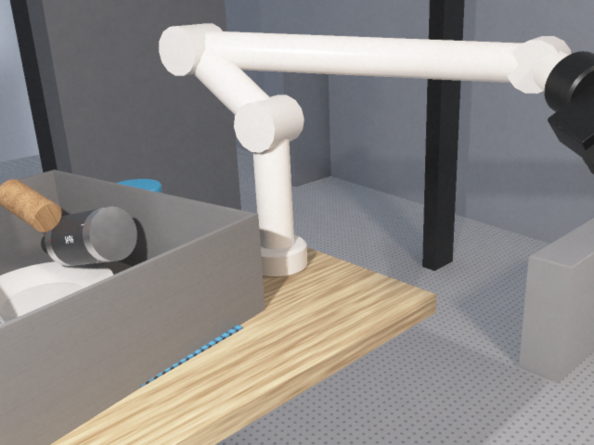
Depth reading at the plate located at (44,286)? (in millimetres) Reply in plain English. Measured from the camera, the plate located at (44,286) is 801 millimeters away.
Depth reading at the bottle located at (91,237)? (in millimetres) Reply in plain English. Measured from the camera, the bottle located at (91,237) is 732 millimeters away.
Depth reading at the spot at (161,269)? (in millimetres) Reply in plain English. Measured from the camera, the spot at (161,269) is 584 millimeters away.
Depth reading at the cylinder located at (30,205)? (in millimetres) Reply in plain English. Measured from the camera, the cylinder located at (30,205) is 762 millimeters away.
